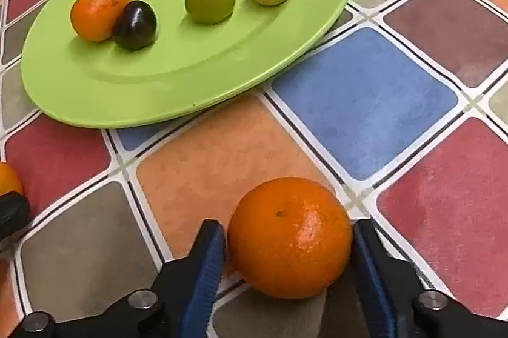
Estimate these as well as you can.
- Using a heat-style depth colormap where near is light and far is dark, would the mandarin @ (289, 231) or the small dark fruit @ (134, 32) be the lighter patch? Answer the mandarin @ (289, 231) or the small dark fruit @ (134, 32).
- the mandarin
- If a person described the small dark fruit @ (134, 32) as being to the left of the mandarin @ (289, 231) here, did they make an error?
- no
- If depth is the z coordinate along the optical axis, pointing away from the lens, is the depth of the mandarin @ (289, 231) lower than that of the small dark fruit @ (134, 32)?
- yes
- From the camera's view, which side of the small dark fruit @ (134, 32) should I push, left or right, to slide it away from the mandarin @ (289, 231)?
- right
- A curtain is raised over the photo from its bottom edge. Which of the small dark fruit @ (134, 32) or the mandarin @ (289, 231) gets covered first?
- the mandarin
